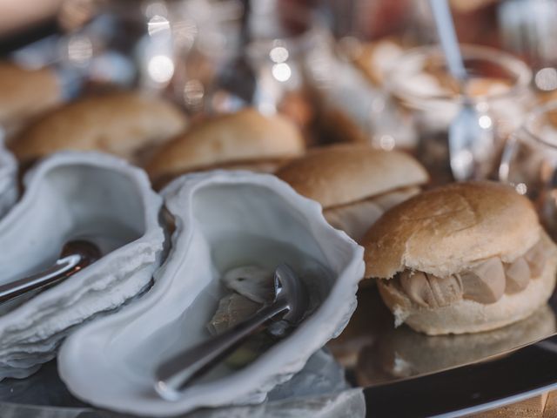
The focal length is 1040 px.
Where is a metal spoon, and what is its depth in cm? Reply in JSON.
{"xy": [233, 337], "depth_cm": 34.6}
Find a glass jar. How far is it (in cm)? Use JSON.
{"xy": [447, 99], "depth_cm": 51.0}
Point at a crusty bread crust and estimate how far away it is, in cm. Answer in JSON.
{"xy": [451, 231], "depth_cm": 39.4}
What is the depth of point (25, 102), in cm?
58.8
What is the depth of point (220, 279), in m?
0.402
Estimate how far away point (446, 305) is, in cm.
39.5
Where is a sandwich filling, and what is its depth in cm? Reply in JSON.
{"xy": [473, 281], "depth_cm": 39.2}
